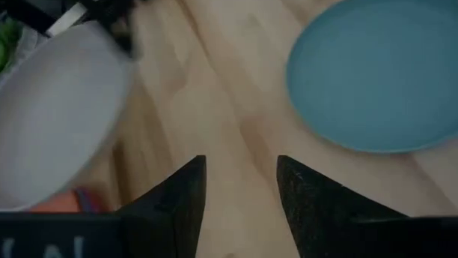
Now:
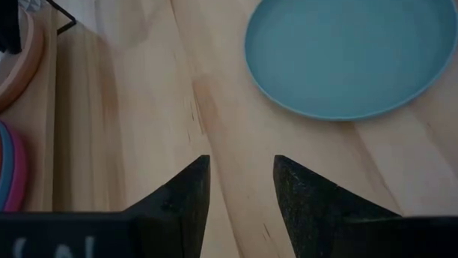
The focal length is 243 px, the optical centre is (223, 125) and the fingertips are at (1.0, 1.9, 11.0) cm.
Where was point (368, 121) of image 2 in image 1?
[426, 151]
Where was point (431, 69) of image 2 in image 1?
out of view
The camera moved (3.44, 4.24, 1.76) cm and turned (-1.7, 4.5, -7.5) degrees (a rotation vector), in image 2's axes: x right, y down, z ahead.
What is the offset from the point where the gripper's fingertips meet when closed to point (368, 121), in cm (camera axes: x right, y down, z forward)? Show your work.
Match in image 1: (426, 151)
Lens distortion: small
With the camera's turn undone = (426, 151) rotated by (1.7, -4.5, 7.5) degrees = (391, 166)
Parallax in y = 166 - 121 = 45 px
Pixels from centre = 166 - 125 = 41 px
Depth = (focal length × move down - pixels from centre × move ahead) / parallax = (243 × 4.24 - 41 × 1.76) / 45 = (1030.32 - 72.16) / 45 = 958.16 / 45 = 21.3 cm
Right of the camera = (x - centre x) × depth / focal length = (368 - 223) × 21.3 / 243 = 12.7 cm
Down from the camera = (y - centre y) × depth / focal length = (121 - 125) × 21.3 / 243 = -0.4 cm
From the fingertips = (right, down, depth) - fingertips = (12.7, -0.4, 21.3) - (1.0, 1.9, 11.0) = (11.7, -2.3, 10.3) cm
Is that point where the fingertips would close? no
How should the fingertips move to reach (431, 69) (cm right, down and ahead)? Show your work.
Match in image 1: out of view, so can't triangulate
Depth by eye ≈ 20.6 cm
Right of the camera ≈ 17.8 cm
Down from the camera ≈ -4.9 cm
From the fingertips = (right, down, depth) - fingertips = (17.8, -4.9, 20.6) - (1.0, 1.9, 11.0) = (16.8, -6.8, 9.6) cm
Is that point where the fingertips would close? no
